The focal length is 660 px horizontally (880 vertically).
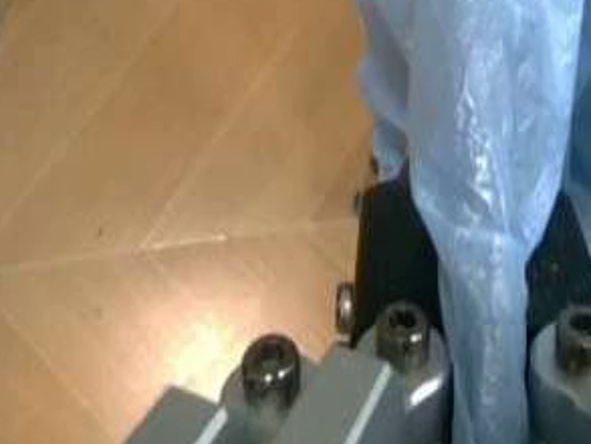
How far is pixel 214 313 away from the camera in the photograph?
817 mm

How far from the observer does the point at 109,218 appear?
33.22 inches

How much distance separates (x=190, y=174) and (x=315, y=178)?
0.156 metres

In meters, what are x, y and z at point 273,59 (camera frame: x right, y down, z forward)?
(-0.025, -0.163, 0.877)

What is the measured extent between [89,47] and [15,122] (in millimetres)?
112

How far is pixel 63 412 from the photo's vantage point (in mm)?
803

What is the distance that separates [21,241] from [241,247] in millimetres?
258

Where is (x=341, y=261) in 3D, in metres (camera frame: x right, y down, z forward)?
(0.062, 0.035, 0.821)

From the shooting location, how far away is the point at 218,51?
88.1 centimetres

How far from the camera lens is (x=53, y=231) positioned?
0.843 meters

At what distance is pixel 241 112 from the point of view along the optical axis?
2.834ft

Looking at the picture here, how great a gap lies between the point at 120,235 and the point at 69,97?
0.152 m

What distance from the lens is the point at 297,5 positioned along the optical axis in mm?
892

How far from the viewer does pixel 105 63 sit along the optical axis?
882 millimetres

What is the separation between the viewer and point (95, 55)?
0.885 meters

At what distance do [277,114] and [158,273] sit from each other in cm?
20.9

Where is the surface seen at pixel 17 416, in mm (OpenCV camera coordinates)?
(-305, 161, 804)
